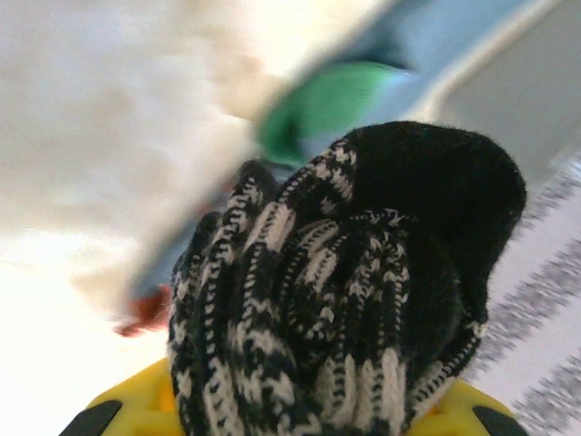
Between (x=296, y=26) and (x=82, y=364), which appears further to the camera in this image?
(x=82, y=364)

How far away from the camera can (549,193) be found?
72.5cm

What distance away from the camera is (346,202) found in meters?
0.07

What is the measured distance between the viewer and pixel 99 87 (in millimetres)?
113

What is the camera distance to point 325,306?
0.06 metres

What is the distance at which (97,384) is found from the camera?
0.29 meters

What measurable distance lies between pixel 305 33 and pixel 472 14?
10.0cm

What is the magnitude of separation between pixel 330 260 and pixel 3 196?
0.365 ft

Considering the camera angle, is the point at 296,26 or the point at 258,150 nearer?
the point at 296,26

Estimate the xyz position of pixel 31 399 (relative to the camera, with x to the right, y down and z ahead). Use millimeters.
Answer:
(-160, 112, 236)

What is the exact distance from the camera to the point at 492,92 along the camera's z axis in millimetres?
260

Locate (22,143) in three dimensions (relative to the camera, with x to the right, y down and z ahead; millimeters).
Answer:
(-77, -22, 111)

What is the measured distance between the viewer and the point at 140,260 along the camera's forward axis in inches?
7.65

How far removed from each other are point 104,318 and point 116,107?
14.1 cm

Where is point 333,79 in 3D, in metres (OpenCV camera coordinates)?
(0.018, -0.058, 0.160)

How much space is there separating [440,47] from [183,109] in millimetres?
138

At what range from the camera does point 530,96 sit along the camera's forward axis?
251 millimetres

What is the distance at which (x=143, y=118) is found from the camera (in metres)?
0.13

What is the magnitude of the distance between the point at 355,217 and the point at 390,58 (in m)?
0.13

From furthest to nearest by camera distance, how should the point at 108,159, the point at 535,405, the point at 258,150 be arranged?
1. the point at 535,405
2. the point at 258,150
3. the point at 108,159

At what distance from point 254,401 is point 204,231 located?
1.20 inches

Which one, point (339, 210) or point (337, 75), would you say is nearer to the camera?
point (339, 210)

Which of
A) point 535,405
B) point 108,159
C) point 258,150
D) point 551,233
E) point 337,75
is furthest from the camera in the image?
point 551,233
